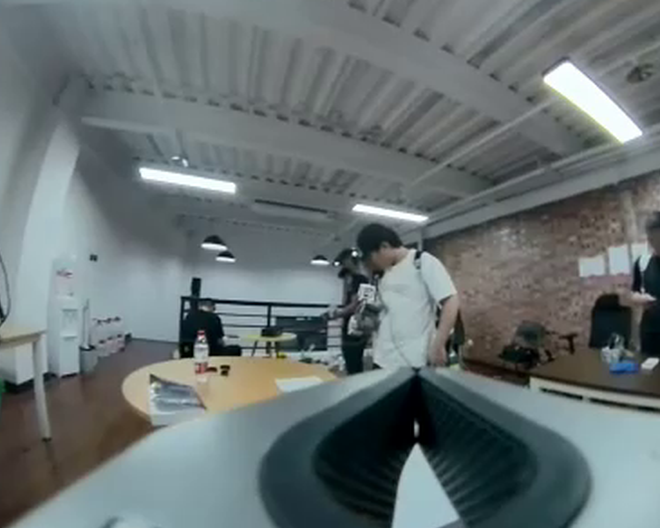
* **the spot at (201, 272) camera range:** 5.4 meters
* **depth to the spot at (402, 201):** 4.8 meters
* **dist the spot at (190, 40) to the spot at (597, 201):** 4.2 meters
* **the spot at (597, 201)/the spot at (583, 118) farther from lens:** The spot at (597, 201)
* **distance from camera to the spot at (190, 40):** 1.8 meters
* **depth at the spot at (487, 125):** 2.3 meters
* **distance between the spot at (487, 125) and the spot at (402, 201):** 2.5 meters
